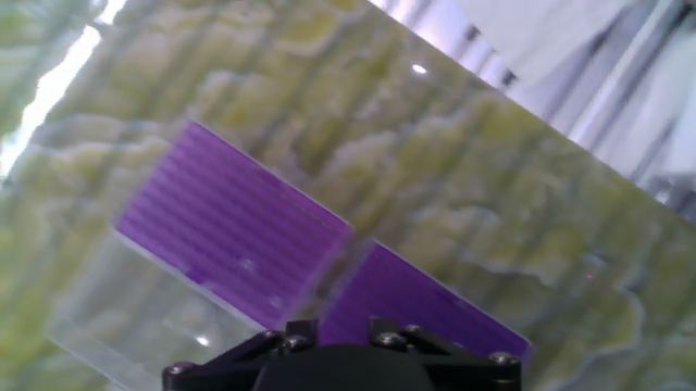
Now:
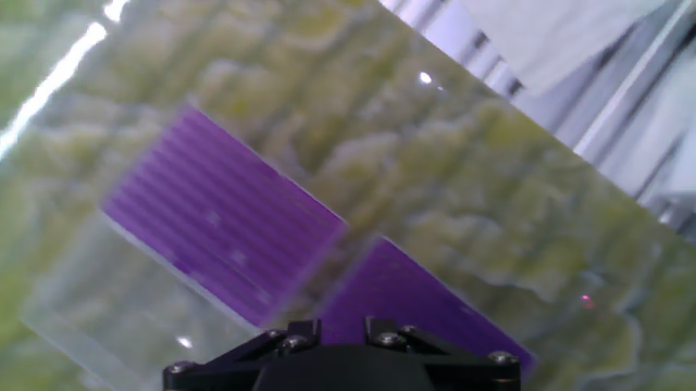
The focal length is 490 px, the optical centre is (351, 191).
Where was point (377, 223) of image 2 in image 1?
[381, 220]
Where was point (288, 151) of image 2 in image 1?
[289, 156]
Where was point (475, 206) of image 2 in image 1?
[475, 198]
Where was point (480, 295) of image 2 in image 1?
[484, 284]
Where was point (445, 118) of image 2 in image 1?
[441, 114]
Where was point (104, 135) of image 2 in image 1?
[109, 152]
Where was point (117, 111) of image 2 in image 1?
[120, 128]
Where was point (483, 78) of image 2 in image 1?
[476, 72]
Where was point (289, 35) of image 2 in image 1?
[283, 40]
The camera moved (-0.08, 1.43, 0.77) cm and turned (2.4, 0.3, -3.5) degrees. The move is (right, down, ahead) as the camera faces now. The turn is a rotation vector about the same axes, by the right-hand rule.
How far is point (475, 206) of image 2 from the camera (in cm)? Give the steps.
Same point in image 1: (475, 198)
Lens distortion: small
With the camera's turn undone = (475, 198) rotated by (-2.4, -0.3, 3.5) degrees = (471, 226)
Parallax in y = 226 − 206 = 20 px
Pixels from centre = 226 − 191 = 35 px
Depth = (focal length × move down − pixels from centre × move ahead) ÷ parallax = (490 × 1.43 − 35 × 0.77) ÷ 20 = (700.7 − 26.95) ÷ 20 = 673.75 ÷ 20 = 33.7 cm
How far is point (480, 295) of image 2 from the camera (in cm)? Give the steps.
Same point in image 1: (484, 284)
Lens distortion: small
With the camera's turn undone = (484, 284) rotated by (-2.4, -0.3, 3.5) degrees = (476, 313)
Parallax in y = 313 − 295 = 18 px
Pixels from centre = 313 − 191 = 122 px
Depth = (focal length × move down − pixels from centre × move ahead) ÷ parallax = (490 × 1.43 − 122 × 0.77) ÷ 18 = (700.7 − 93.94) ÷ 18 = 606.76 ÷ 18 = 33.7 cm
